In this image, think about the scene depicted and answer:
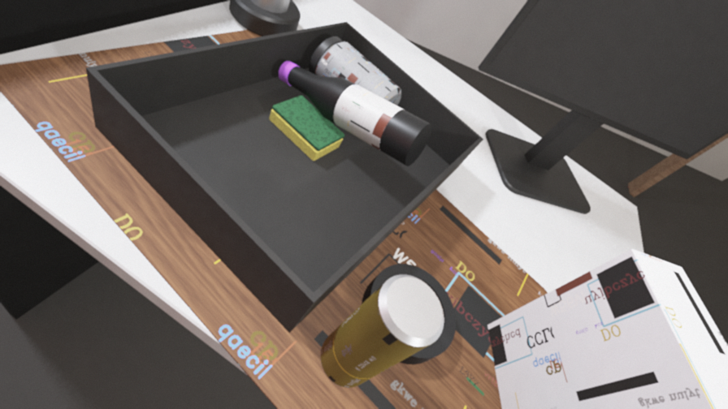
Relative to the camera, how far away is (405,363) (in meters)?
0.374

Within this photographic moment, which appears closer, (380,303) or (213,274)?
(380,303)

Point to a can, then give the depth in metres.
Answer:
[383,331], 0.249 metres

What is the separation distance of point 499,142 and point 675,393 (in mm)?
542

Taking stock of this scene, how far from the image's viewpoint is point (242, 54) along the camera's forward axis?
1.544ft

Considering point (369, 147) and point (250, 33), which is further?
point (250, 33)

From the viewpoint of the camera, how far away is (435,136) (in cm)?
60.8

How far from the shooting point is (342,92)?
47.0 cm

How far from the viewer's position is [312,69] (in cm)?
56.4

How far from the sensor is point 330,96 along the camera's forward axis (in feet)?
1.557

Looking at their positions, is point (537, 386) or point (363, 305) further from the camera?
point (537, 386)

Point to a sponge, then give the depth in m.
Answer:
[306,127], 0.485 m

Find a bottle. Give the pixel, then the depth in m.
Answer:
(361, 113), 0.458 m

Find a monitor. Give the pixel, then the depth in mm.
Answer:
(610, 82), 574 mm

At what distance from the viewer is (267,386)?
1.023 feet

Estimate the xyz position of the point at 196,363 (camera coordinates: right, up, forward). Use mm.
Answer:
(-427, -405, 931)

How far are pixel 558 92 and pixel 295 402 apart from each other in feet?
1.895

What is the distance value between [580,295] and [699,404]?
115mm

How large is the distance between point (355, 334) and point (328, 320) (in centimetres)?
9.6

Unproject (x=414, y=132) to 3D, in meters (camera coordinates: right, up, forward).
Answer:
(0.060, 0.086, 0.435)

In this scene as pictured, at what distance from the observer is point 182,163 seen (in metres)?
0.318
